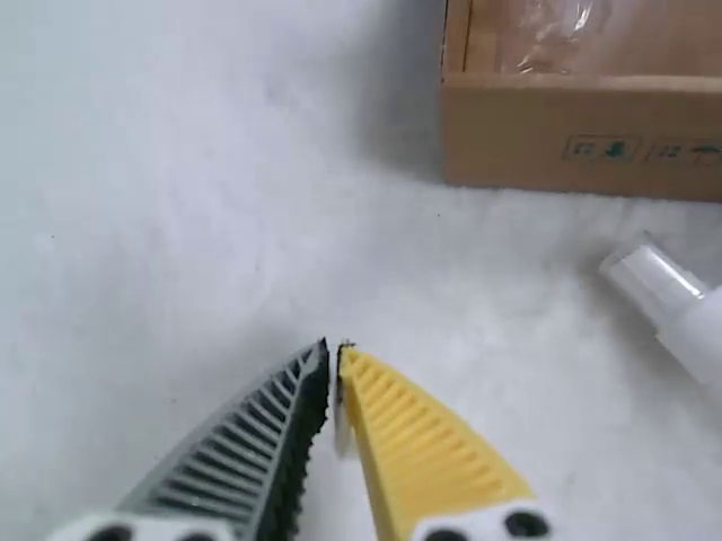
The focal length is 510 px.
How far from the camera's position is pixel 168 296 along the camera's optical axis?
7.25 inches

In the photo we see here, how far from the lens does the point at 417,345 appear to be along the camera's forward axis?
160 millimetres

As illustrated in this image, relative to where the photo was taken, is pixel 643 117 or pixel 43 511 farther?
pixel 43 511

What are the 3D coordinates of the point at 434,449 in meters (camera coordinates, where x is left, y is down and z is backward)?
(-0.013, 0.032, -0.094)

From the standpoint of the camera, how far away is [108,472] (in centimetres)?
16.7

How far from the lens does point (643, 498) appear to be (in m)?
0.14

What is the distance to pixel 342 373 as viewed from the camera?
0.12 meters

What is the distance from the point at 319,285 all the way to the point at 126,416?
78mm

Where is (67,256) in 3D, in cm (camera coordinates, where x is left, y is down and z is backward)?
(11.5, -0.7, -19.9)

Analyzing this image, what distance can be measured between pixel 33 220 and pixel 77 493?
0.362ft

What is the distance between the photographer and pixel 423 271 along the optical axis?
16.8 centimetres

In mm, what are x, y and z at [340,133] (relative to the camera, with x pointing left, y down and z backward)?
(8, -53, -193)

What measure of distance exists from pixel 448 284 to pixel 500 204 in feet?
0.11

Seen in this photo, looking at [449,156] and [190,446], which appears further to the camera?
[449,156]

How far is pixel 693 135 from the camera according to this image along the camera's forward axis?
130 millimetres

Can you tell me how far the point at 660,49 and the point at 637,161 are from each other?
0.06m

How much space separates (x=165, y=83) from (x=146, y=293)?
0.09 meters

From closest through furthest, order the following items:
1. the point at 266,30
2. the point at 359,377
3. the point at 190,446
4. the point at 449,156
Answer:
the point at 190,446, the point at 359,377, the point at 449,156, the point at 266,30

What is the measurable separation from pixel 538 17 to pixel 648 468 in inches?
6.10

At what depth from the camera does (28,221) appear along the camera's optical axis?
20.9 cm

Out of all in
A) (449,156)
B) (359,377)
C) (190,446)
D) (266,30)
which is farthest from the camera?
(266,30)

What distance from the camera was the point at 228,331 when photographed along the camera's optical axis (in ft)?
0.57

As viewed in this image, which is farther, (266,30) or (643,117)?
(266,30)
